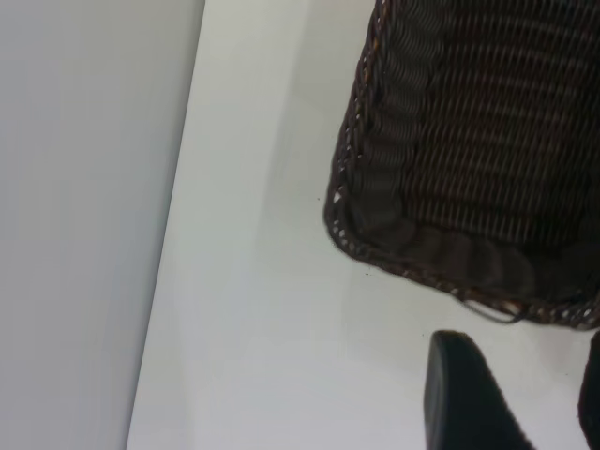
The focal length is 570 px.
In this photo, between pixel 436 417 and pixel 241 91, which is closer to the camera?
pixel 436 417

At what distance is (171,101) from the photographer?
631mm

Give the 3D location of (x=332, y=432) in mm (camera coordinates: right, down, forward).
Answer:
(28, 216, 619)

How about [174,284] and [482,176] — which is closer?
[482,176]

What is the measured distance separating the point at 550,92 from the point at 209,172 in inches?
13.86

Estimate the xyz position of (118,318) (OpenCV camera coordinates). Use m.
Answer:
(-0.212, 0.098, 0.654)

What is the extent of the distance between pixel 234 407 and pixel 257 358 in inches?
2.61

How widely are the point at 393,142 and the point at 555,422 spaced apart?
15.49 inches

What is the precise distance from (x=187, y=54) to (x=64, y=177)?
206 millimetres

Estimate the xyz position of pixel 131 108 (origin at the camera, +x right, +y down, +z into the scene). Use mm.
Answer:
(-174, -124, 576)

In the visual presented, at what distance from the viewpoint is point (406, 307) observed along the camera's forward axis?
0.575m

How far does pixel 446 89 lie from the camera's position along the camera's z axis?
1.659 ft

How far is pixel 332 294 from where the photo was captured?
0.602m

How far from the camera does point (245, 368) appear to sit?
2.127 feet

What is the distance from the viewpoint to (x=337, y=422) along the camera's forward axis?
615 millimetres

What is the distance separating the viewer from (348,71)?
0.574 metres

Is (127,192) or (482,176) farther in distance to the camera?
(127,192)

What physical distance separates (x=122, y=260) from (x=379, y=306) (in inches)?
11.12

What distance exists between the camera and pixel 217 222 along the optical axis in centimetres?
64.3

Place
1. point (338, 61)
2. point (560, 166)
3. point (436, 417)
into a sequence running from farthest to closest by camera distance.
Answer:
point (338, 61) → point (560, 166) → point (436, 417)

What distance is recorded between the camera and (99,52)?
51.7 cm

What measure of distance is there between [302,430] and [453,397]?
56.9 centimetres

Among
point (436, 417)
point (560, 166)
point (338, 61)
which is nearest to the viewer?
point (436, 417)
